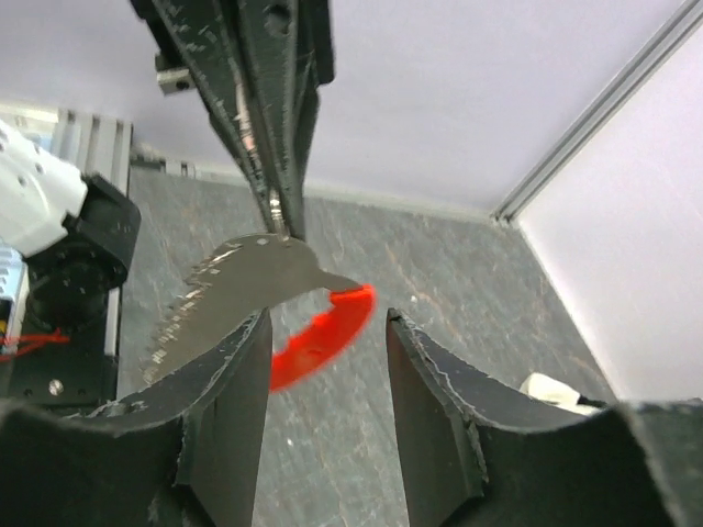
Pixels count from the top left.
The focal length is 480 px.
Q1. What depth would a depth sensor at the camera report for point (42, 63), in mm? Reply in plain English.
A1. It's roughly 559mm from the lens.

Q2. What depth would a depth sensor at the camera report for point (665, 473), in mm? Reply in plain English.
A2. 31mm.

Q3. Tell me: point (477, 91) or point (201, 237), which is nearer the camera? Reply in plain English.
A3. Point (201, 237) is nearer.

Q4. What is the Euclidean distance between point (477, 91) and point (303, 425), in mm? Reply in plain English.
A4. Straight line: 564mm.

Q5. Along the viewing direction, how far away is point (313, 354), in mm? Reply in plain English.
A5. Roughly 226mm.

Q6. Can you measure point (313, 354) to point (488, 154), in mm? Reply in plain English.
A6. About 730mm.

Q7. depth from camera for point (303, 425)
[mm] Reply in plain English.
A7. Around 484mm.

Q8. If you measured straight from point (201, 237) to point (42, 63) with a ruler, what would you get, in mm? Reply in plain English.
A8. The distance is about 285mm.

